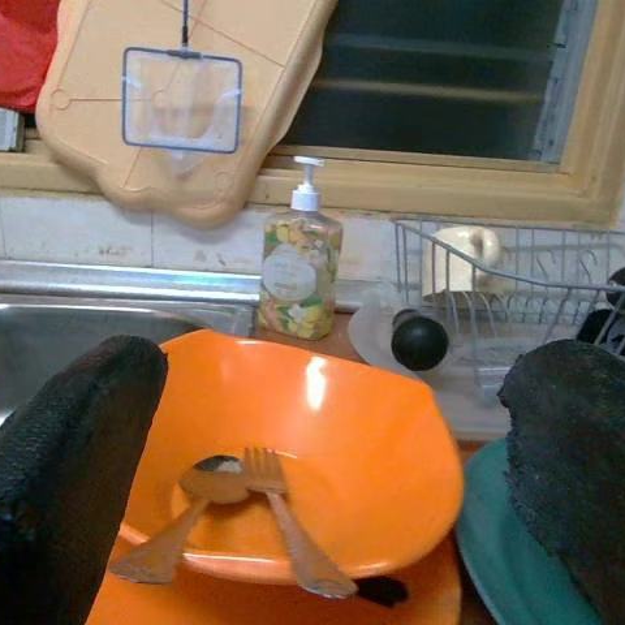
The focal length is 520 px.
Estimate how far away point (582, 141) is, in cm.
65.4
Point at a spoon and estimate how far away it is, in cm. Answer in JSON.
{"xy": [214, 481], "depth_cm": 28.8}
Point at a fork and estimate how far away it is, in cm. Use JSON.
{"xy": [318, 573], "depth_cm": 16.8}
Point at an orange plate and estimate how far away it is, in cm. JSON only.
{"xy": [365, 442], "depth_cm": 30.1}
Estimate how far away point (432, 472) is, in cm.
25.0
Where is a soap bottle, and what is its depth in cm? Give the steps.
Pixel: (304, 240)
Opposite edges: (295, 336), (308, 157)
Apparent size = √((308 - 295)² + (336 - 157)²) = 179 px
Physical size ≈ 17.8 cm
Depth = focal length × physical size / apparent size = 520 × 17.8 / 179 = 51.7 cm
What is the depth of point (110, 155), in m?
0.605
